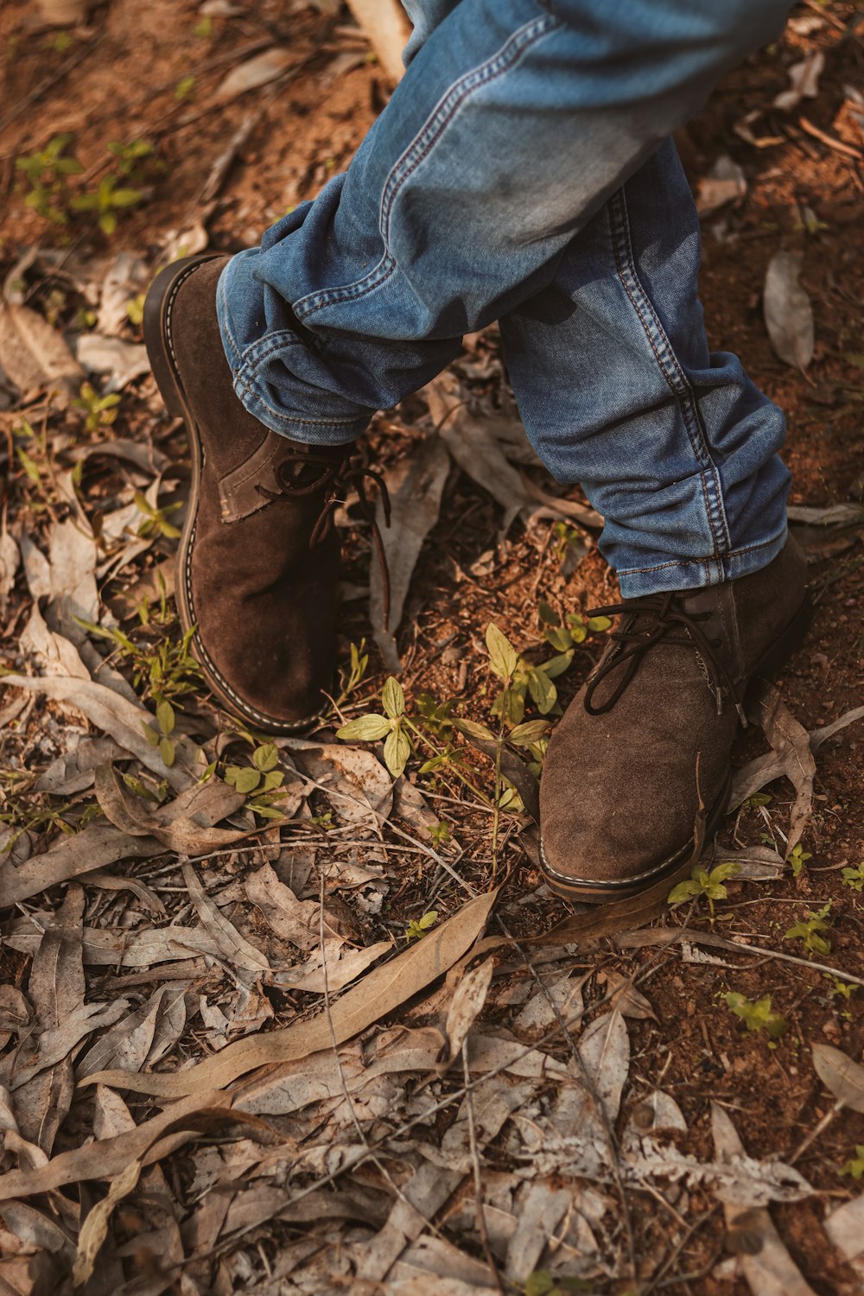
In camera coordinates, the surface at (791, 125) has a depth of 1.099 metres.
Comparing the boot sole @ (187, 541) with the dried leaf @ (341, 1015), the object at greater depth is the boot sole.
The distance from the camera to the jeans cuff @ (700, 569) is 0.738 metres.
